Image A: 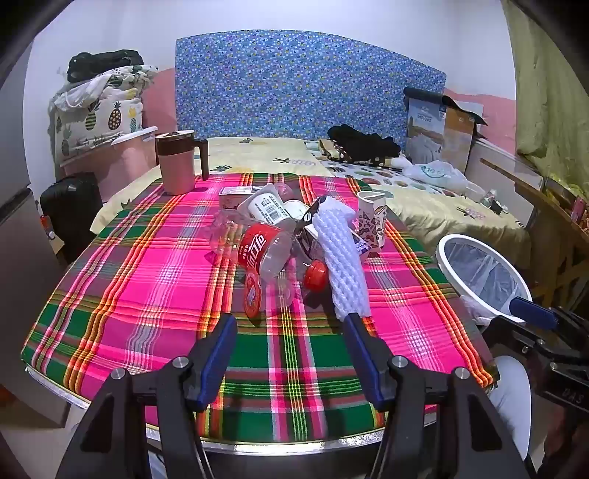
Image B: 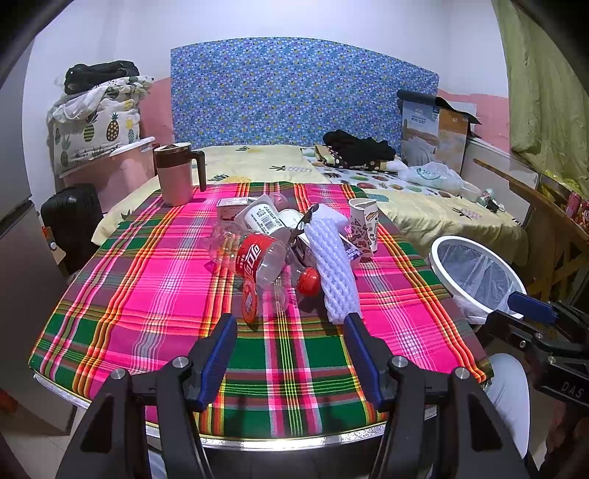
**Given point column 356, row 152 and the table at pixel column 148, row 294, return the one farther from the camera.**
Point column 356, row 152, it's more distant.

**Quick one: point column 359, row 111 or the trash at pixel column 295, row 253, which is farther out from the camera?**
It's point column 359, row 111.

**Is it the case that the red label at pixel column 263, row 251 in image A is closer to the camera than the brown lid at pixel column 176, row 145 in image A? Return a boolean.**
True

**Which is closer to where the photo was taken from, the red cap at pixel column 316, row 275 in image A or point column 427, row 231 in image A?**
The red cap at pixel column 316, row 275 in image A, it seems.

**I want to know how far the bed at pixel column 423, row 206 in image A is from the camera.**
It's 709mm away.

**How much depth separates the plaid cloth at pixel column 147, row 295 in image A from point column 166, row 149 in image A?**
Estimated 152mm.

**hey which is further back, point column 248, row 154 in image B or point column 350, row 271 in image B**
Point column 248, row 154 in image B.

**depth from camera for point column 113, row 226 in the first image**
Depth: 325mm.

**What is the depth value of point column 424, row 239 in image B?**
Point column 424, row 239 in image B sits about 702mm away.

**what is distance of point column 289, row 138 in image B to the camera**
1373mm.

